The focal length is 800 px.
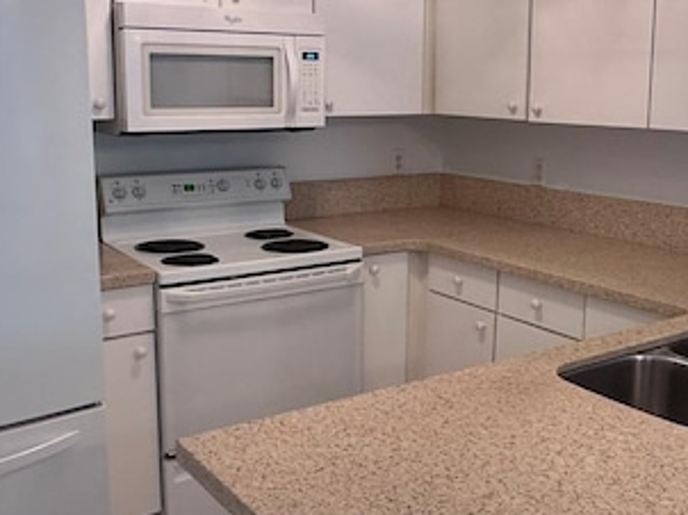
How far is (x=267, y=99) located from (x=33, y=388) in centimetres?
133

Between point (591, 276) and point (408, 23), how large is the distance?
52.4 inches

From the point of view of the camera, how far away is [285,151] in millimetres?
3326

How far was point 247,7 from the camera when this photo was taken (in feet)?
9.06

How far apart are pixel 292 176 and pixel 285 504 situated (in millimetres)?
2362

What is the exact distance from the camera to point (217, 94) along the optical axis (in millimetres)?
2724

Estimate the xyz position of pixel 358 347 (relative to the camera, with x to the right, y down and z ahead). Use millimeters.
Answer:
(56, 321, 2900)

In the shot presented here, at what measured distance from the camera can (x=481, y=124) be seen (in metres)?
3.55

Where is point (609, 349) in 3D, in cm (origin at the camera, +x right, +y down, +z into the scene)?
(57, 19, 170)

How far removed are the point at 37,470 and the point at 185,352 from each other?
0.65 meters

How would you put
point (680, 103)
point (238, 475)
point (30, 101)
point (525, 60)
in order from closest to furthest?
point (238, 475) < point (30, 101) < point (680, 103) < point (525, 60)

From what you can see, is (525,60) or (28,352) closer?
(28,352)

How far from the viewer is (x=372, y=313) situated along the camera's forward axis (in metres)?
2.99

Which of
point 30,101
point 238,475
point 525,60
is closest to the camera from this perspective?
point 238,475

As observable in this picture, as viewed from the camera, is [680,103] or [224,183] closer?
[680,103]

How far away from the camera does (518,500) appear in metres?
1.11

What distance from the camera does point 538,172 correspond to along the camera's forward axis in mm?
3303

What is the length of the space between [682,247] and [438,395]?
1675mm

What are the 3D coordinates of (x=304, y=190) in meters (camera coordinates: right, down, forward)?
(-0.17, -0.29, 3.38)

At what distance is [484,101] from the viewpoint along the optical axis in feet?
9.94

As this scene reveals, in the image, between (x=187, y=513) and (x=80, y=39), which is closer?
(x=80, y=39)

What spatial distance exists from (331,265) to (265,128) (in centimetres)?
55

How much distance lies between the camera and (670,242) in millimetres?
2808
